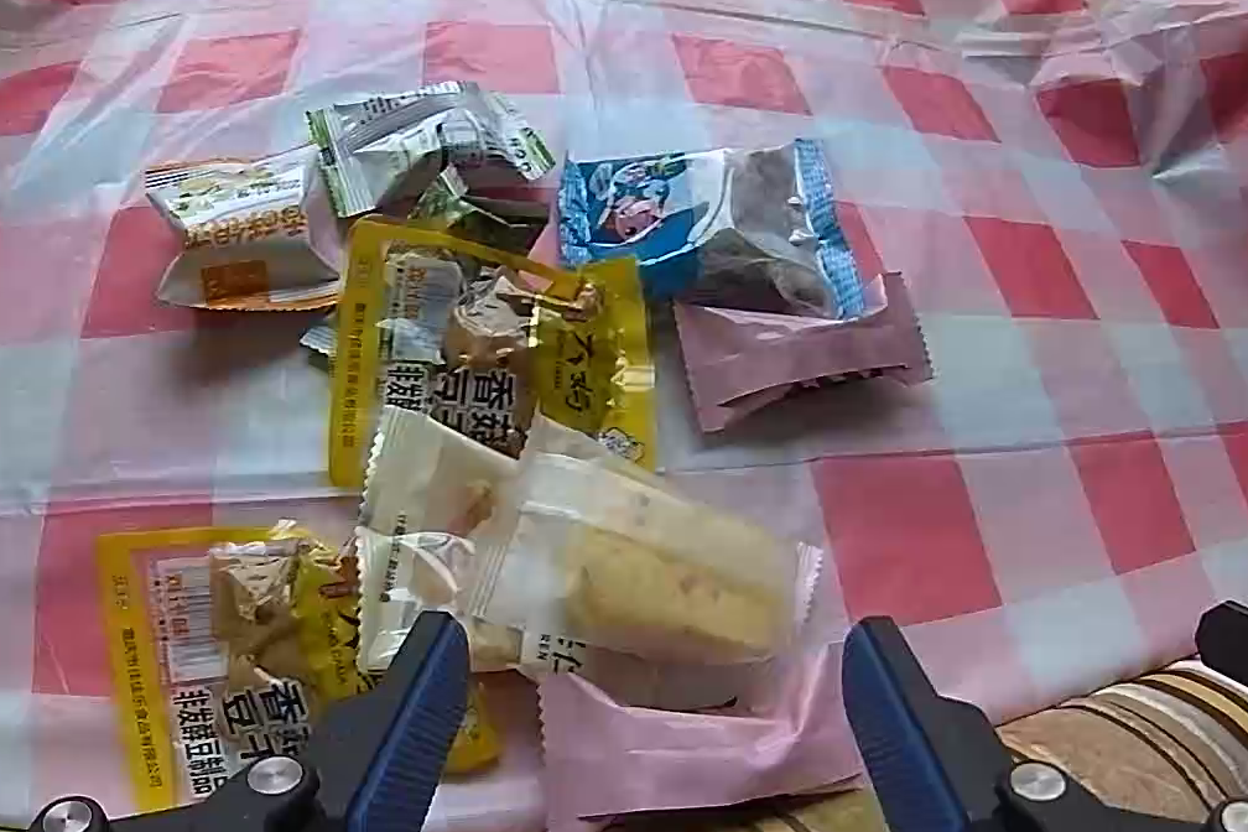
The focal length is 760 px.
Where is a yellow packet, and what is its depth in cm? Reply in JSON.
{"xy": [462, 332], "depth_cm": 19.6}
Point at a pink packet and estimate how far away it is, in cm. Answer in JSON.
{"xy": [743, 360], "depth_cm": 21.7}
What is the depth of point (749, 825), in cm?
15.5
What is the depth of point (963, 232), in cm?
29.9
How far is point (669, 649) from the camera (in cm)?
16.5
